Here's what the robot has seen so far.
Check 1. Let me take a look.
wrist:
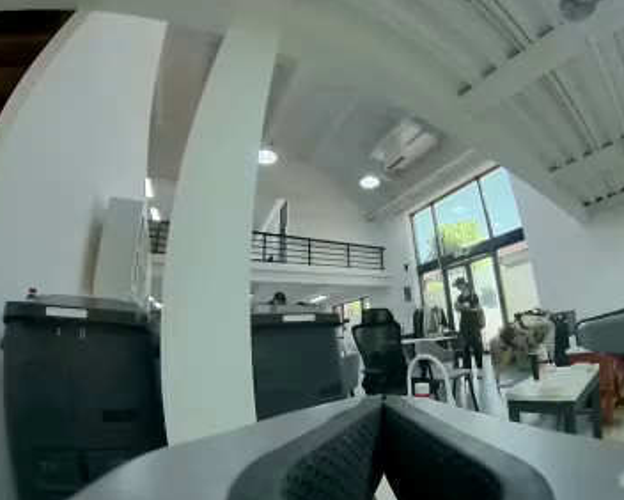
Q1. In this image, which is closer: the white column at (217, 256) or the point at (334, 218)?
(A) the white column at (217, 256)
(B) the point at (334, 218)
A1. (A)

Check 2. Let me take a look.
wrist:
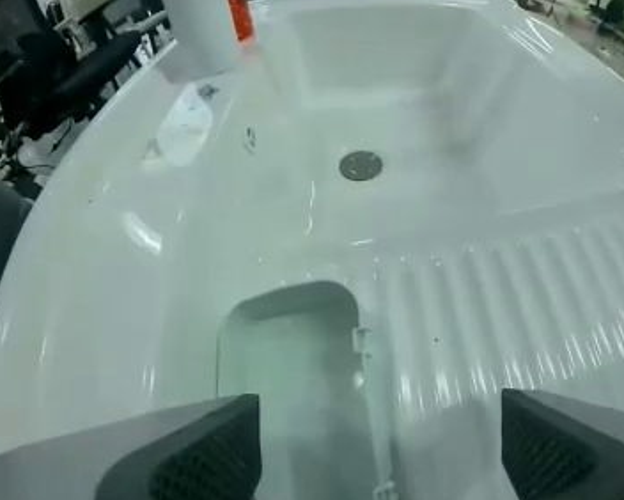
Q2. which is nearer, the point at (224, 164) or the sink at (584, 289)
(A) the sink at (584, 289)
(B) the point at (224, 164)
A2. (A)

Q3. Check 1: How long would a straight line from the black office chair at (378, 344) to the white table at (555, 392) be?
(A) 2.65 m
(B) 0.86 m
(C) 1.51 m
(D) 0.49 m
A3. (C)

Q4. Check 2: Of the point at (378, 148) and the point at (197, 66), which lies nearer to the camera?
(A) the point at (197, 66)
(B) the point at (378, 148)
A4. (A)

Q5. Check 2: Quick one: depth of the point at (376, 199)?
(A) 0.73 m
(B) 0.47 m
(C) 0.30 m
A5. (C)

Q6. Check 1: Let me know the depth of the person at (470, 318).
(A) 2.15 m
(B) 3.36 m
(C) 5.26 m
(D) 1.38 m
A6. (B)

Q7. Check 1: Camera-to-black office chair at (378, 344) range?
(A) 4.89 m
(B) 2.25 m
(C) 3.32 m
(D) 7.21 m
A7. (B)

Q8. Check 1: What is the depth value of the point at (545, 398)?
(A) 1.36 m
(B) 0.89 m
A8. (B)

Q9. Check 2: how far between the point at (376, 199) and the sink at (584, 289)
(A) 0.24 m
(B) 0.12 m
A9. (A)

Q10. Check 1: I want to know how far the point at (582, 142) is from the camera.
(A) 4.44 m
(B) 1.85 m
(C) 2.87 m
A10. (B)

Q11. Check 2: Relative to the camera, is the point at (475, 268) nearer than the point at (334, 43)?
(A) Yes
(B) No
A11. (A)

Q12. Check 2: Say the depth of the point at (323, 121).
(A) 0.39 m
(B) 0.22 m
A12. (A)

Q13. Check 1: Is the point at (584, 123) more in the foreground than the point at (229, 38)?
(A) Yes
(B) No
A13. (B)

